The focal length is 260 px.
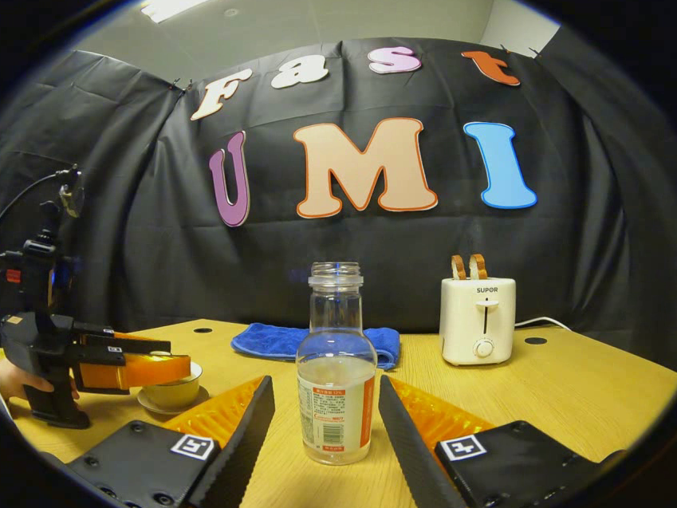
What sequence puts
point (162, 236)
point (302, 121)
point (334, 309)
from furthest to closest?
1. point (162, 236)
2. point (302, 121)
3. point (334, 309)

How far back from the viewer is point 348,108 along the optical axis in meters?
0.663

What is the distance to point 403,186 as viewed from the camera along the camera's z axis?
2.010ft

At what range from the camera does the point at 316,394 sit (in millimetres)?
147

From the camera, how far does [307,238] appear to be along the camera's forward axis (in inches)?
26.66

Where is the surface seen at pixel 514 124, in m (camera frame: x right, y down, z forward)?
(0.529, -0.453, 0.532)

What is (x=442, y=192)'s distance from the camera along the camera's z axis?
590 millimetres

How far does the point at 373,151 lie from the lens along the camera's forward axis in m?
0.633

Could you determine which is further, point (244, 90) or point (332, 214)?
point (244, 90)

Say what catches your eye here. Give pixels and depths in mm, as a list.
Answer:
- teacup (173, 392): 188 mm

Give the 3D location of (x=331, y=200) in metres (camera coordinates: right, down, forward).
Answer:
(-0.018, -0.160, 0.657)

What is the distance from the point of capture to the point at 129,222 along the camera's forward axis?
0.777m

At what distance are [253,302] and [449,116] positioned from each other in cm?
86.2

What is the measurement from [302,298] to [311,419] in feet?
1.793

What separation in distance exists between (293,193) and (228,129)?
1.420 feet

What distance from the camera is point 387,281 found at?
2.059 feet

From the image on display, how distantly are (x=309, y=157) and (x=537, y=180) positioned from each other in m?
0.649
